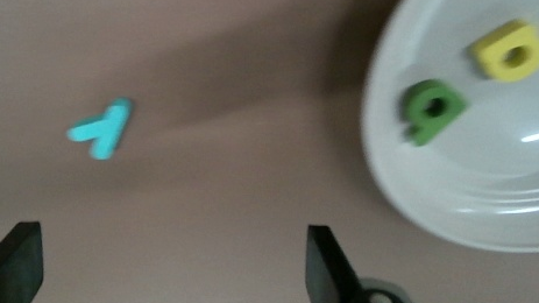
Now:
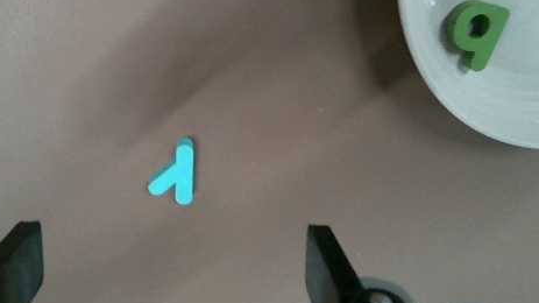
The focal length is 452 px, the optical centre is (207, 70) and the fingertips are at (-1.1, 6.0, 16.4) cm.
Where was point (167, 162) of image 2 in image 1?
[96, 115]
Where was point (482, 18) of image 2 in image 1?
[442, 101]
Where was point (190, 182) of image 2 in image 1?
[113, 141]
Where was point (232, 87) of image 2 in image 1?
[187, 70]
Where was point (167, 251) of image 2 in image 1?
[65, 193]
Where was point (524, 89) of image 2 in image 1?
[447, 176]
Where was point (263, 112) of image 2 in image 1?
[208, 104]
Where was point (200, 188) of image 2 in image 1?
[121, 150]
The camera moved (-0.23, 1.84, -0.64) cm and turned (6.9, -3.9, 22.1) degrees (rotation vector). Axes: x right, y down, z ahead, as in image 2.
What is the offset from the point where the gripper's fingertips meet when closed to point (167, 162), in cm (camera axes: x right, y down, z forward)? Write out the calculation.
Same point in image 1: (96, 115)
Lens distortion: small
Corrected for the turn = (96, 115) rotated by (-6.9, 3.9, -22.1) degrees = (161, 202)
Disparity in y = 202 - 162 = 40 px
Pixels from centre = 202 - 70 = 132 px
Depth = (focal length * move down - pixels from centre * move ahead) / disparity = (452 * 1.84 - 132 * (-0.64)) / 40 = (831.68 - (-84.48)) / 40 = 916.16 / 40 = 22.9 cm
Right of the camera = (x - centre x) * depth / focal length = (167 - 207) * 22.9 / 452 = -2.0 cm
Down from the camera = (y - centre y) * depth / focal length = (162 - 70) * 22.9 / 452 = 4.7 cm
Offset = (right, down, depth) - fingertips = (-2.0, 4.7, 22.9) - (-1.1, 6.0, 16.4) = (-0.9, -1.3, 6.5) cm
Between the fingers? no
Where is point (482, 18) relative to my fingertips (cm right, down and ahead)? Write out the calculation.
Same point in image 1: (442, 101)
Lens distortion: small
Corrected for the turn = (442, 101) rotated by (-6.9, 3.9, -22.1) degrees = (487, 56)
Disparity in y = 56 - 18 = 38 px
Pixels from centre = 56 - 70 = -14 px
Depth = (focal length * move down - pixels from centre * move ahead) / disparity = (452 * 1.84 - (-14) * (-0.64)) / 38 = (831.68 - 8.96) / 38 = 822.72 / 38 = 21.7 cm
Right of the camera = (x - centre x) * depth / focal length = (482 - 207) * 21.7 / 452 = 13.2 cm
Down from the camera = (y - centre y) * depth / focal length = (18 - 70) * 21.7 / 452 = -2.5 cm
Offset = (right, down, depth) - fingertips = (13.2, -2.5, 21.7) - (-1.1, 6.0, 16.4) = (14.3, -8.5, 5.3) cm
Between the fingers? no
